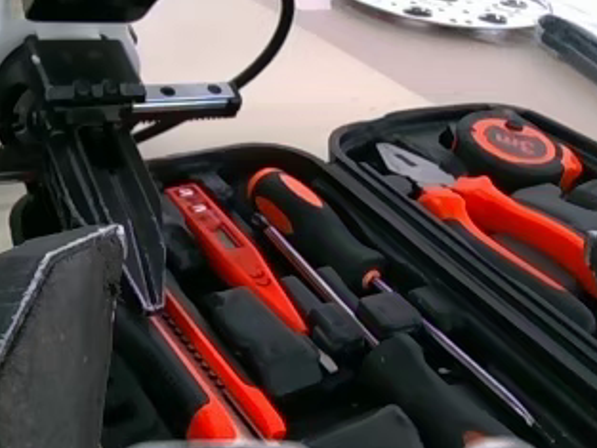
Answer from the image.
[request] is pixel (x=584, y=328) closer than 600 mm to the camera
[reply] yep
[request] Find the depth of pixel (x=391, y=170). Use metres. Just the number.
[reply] 0.370
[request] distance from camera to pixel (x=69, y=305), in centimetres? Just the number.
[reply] 8.1
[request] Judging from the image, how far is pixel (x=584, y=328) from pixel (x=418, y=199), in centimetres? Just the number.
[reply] 10.2
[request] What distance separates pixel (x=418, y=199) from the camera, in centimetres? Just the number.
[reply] 34.1
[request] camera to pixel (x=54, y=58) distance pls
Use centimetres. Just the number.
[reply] 25.9
